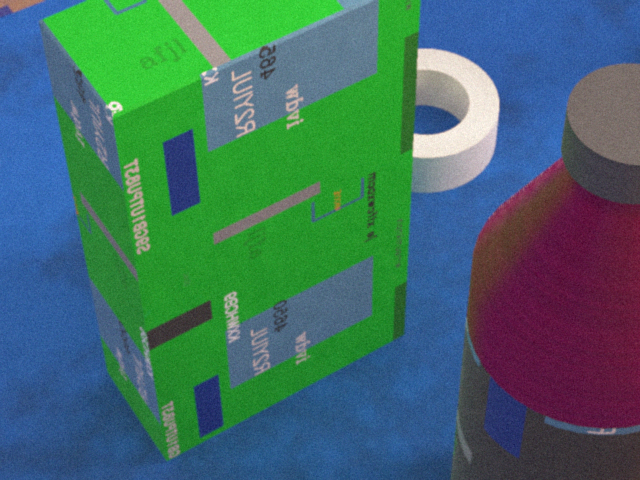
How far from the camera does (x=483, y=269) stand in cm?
41.2

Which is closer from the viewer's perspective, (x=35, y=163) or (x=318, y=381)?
(x=318, y=381)

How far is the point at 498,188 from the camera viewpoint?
60.6 cm

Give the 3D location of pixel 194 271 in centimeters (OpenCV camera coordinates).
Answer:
(-3.5, 0.9, 47.5)

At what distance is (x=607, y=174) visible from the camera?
366mm

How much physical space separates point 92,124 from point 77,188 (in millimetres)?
50

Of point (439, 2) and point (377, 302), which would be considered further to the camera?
point (439, 2)

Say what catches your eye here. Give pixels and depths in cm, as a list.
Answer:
- box [237, 193]: 46.1 cm

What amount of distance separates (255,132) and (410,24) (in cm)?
5.0

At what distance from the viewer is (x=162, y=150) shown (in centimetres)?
43.0

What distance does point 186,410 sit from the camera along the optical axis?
1.716 ft

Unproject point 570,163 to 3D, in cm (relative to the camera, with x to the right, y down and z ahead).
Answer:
(5.5, -1.7, 37.5)

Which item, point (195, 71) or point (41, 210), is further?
point (41, 210)

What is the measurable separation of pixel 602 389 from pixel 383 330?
0.542 ft

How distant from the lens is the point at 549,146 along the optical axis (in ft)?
2.029

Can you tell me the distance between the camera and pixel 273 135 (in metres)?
0.452

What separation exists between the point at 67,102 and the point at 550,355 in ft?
0.469

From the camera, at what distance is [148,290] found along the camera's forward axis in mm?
469
